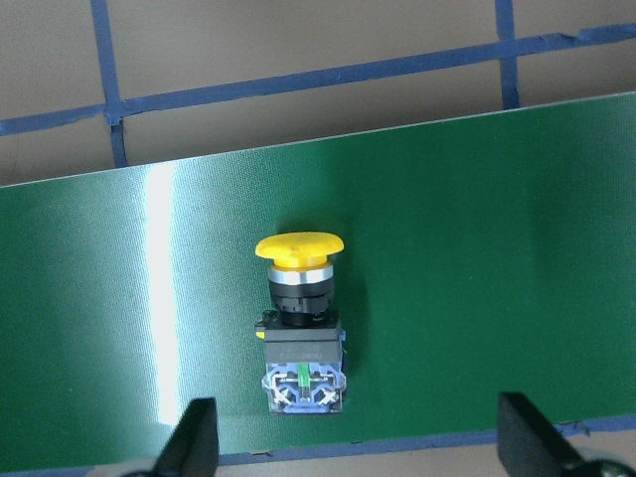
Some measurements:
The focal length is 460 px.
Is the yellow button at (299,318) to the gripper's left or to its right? Left.
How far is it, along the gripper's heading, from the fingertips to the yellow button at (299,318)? 4.6 cm.
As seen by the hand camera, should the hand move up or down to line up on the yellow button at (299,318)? Up.
